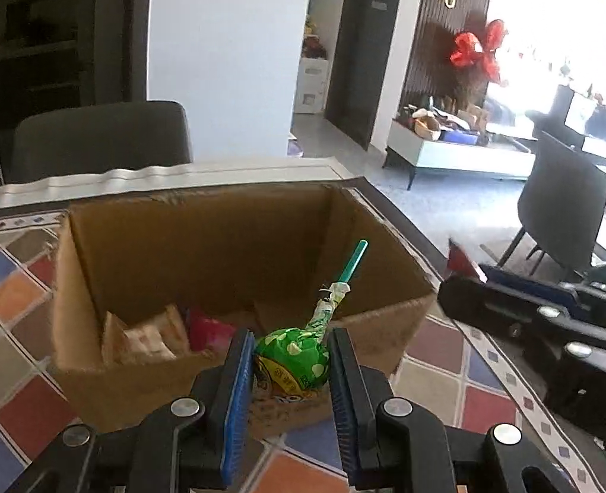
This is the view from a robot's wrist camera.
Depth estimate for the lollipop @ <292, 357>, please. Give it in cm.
11.2 cm or so.
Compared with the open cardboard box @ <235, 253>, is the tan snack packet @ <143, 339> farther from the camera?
no
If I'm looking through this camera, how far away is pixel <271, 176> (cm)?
Its depth is about 66.5 cm.
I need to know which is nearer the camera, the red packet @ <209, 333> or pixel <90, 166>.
The red packet @ <209, 333> is closer to the camera.
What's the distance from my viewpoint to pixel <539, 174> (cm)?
Looks like 117.5 cm.
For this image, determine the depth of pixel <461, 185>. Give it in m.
Pixel <461, 185> sits about 2.680 m away.
